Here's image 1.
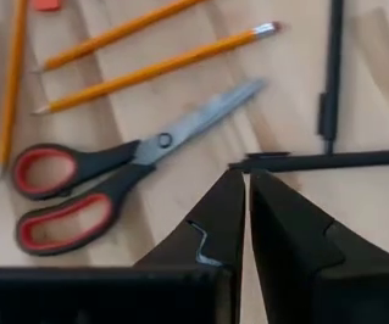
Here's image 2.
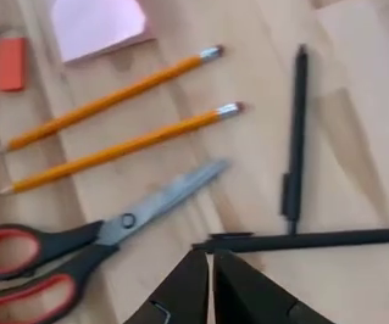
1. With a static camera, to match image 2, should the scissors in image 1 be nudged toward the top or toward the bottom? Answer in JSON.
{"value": "toward the bottom"}
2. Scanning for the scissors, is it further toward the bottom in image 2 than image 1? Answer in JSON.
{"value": "yes"}
